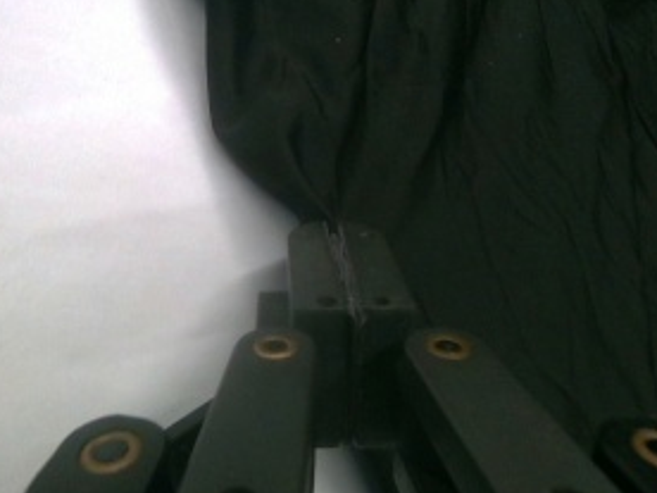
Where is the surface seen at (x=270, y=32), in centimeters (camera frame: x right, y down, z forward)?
(-1.3, -4.9, 11.5)

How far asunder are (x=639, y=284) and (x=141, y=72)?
16.1 centimetres

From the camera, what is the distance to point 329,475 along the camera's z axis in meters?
0.095

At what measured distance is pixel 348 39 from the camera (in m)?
0.131

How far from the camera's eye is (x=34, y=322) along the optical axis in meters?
0.087

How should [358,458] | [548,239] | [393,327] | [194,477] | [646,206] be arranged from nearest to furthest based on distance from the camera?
1. [194,477]
2. [393,327]
3. [358,458]
4. [548,239]
5. [646,206]

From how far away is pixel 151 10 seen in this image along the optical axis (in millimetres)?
115

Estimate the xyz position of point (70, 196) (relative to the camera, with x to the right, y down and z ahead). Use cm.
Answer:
(-5.0, -1.0, 9.6)

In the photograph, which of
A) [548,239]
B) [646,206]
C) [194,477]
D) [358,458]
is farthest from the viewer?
[646,206]

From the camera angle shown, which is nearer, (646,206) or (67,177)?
(67,177)

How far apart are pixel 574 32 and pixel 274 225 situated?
0.165 metres

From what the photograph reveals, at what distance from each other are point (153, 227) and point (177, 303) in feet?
0.054

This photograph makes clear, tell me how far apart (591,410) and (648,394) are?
0.029m

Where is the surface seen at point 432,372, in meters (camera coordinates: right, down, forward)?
(0.013, 0.016, 0.067)

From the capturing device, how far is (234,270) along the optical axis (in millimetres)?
111

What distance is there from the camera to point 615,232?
0.175m

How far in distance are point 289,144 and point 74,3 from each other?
5.7 cm

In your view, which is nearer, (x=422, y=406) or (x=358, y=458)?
(x=422, y=406)

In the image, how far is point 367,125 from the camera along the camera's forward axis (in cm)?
12.5

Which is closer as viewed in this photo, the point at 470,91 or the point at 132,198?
the point at 132,198

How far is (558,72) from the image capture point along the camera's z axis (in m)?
0.187

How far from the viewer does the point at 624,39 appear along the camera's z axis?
8.84 inches

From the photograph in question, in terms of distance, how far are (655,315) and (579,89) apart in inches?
3.20
